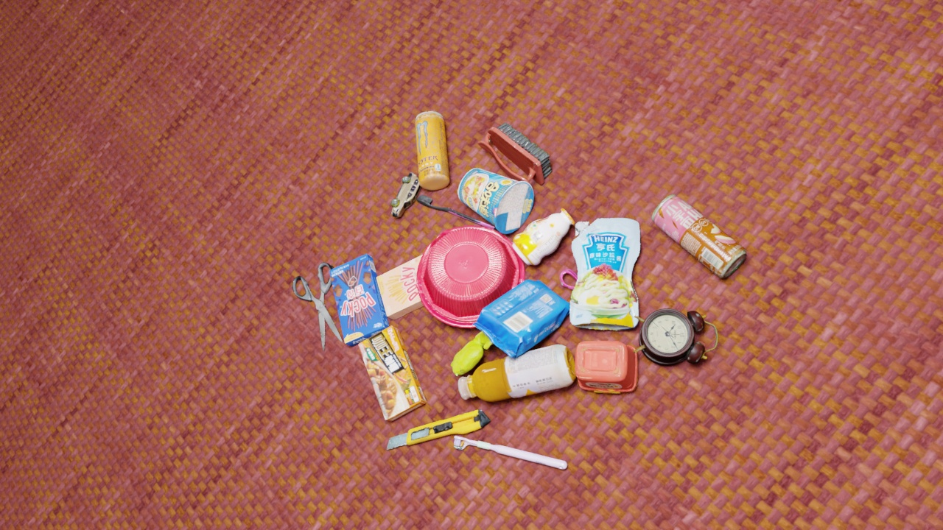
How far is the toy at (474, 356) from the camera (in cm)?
112.6
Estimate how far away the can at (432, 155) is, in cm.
129.0
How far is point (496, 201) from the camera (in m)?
1.145
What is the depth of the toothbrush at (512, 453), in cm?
107.4
